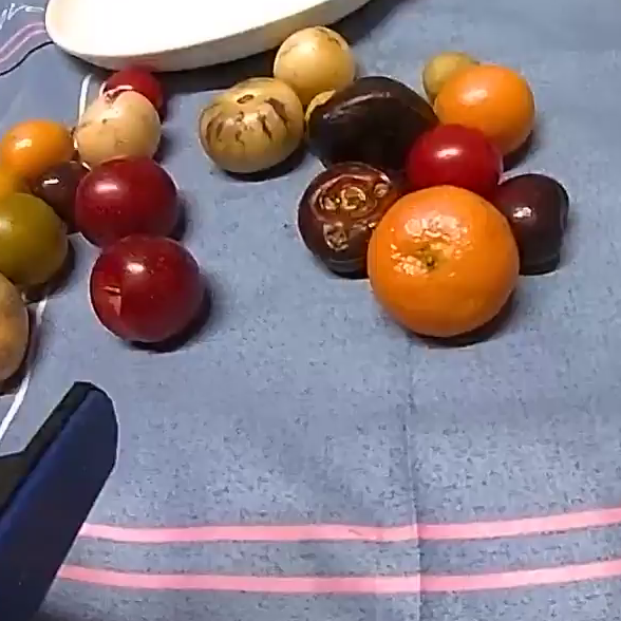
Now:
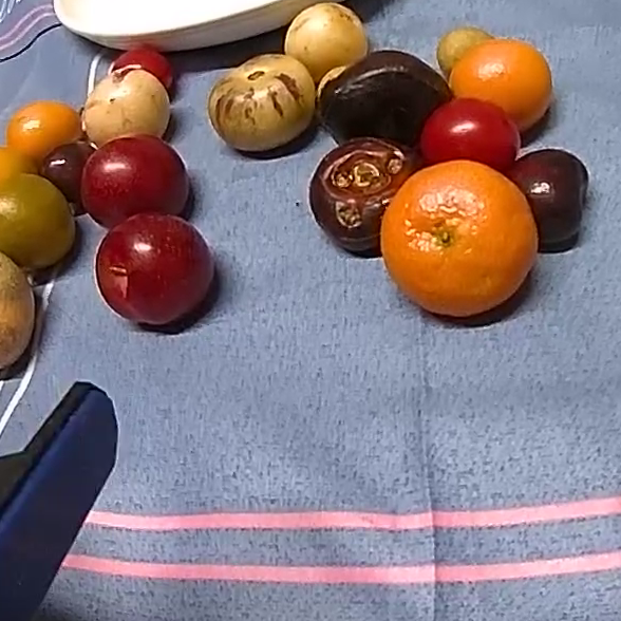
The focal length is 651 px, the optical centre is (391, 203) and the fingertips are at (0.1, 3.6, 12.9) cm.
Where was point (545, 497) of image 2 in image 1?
[526, 510]
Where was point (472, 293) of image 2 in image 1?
[455, 314]
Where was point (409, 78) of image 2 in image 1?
[395, 104]
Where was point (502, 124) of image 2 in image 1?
[485, 149]
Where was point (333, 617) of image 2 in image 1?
out of view
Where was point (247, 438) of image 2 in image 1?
[238, 452]
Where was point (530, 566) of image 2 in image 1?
[512, 576]
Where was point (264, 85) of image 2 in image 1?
[254, 108]
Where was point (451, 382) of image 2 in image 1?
[435, 399]
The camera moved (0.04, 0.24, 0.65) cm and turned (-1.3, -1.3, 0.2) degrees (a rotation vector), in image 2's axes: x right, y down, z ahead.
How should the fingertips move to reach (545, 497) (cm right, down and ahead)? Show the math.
Match in image 1: (526, 510)
Lens distortion: too large to triangulate
Estimated depth ~ 14.4 cm
Right of the camera ~ 3.8 cm
Down from the camera ~ 7.2 cm
From the fingertips = (right, down, depth) - fingertips = (3.8, 7.2, 14.4) - (0.1, 3.6, 12.9) = (3.7, 3.6, 1.5) cm
Between the fingers? no
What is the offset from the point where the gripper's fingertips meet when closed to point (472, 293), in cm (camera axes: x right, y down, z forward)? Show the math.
Match in image 1: (455, 314)
Lens distortion: small
Corrected for the turn = (455, 314) rotated by (1.3, 1.3, -0.2) degrees = (470, 299)
Disparity in y = 299 - 293 = 6 px, too small to triangulate
Estimated depth ~ 18.1 cm
Right of the camera = (x - centre x) * depth / focal length = (472 - 391) * 18.1 / 651 = 2.3 cm
Down from the camera = (y - centre y) * depth / focal length = (293 - 203) * 18.1 / 651 = 2.5 cm
From the fingertips = (right, down, depth) - fingertips = (2.3, 2.5, 18.1) - (0.1, 3.6, 12.9) = (2.2, -1.1, 5.2) cm
Between the fingers? no
